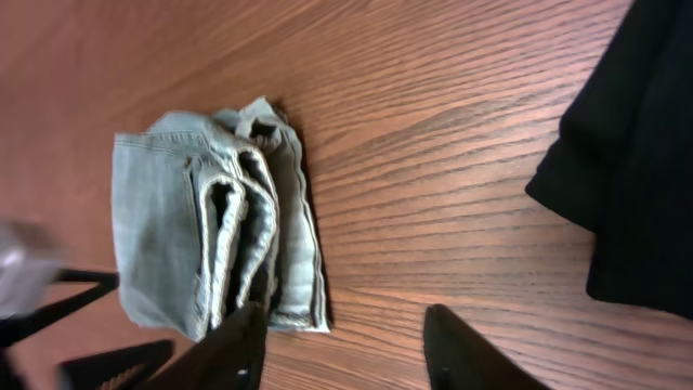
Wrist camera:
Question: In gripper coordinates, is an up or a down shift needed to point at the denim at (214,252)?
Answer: down

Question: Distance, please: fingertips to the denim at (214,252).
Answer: 0.194 meters

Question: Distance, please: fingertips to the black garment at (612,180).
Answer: 0.146 meters

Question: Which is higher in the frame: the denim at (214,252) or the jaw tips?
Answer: the denim at (214,252)

